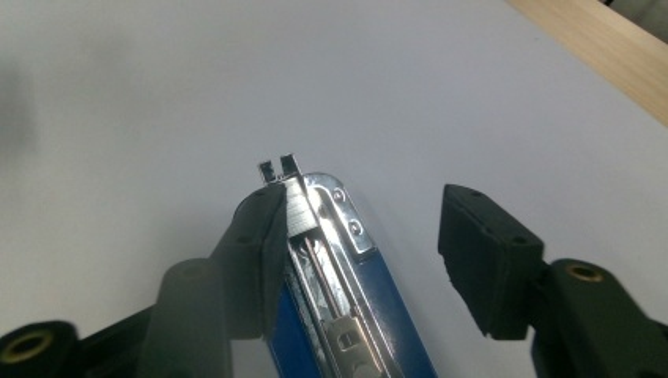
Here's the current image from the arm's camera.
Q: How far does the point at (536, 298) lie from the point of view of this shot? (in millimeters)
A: 67 millimetres.
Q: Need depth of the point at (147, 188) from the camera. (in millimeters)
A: The camera is 178 millimetres from the point at (147, 188).
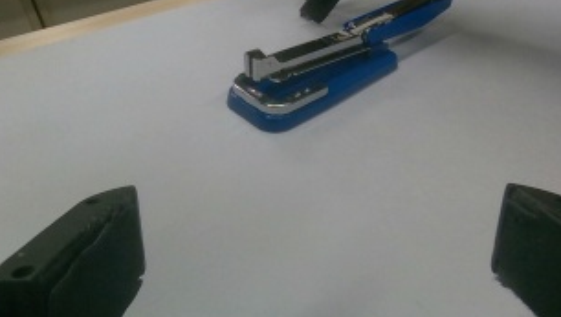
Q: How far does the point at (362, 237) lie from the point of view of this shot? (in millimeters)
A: 190 millimetres.
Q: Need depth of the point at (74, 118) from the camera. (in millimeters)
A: The camera is 268 millimetres from the point at (74, 118).
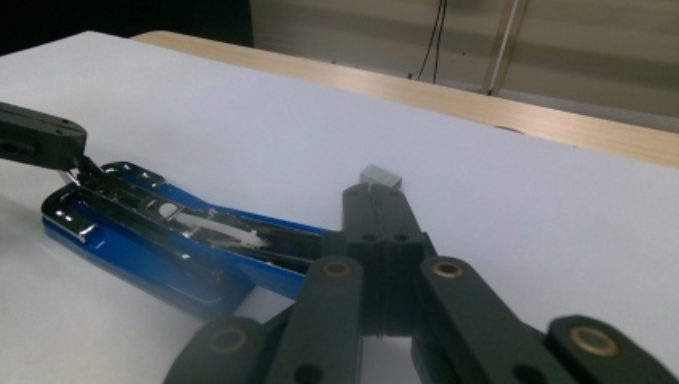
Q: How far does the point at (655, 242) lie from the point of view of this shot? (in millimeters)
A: 183 millimetres.
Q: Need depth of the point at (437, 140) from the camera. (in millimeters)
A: The camera is 261 millimetres from the point at (437, 140).
